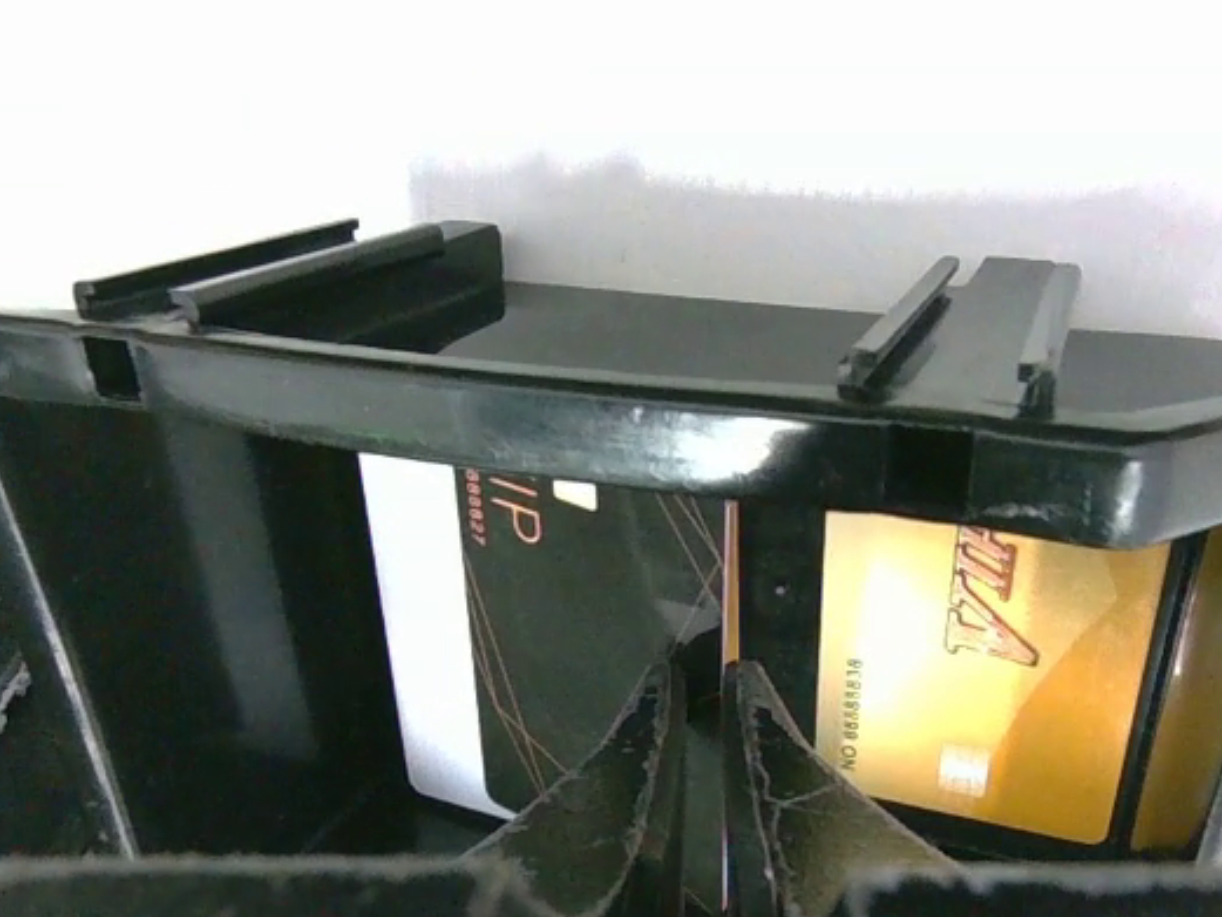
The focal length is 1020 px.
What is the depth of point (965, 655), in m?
0.159
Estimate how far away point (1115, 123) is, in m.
0.135
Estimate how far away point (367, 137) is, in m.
0.175
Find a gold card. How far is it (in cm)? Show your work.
Location: (986, 622)
Opposite edges: (818, 662), (1138, 695)
Apparent size = sqrt((1138 - 818)**2 + (695 - 662)**2) = 322 px
True size ~ 4.9 cm
Depth = focal length * true size / apparent size = 1020 * 4.9 / 322 = 15.5 cm
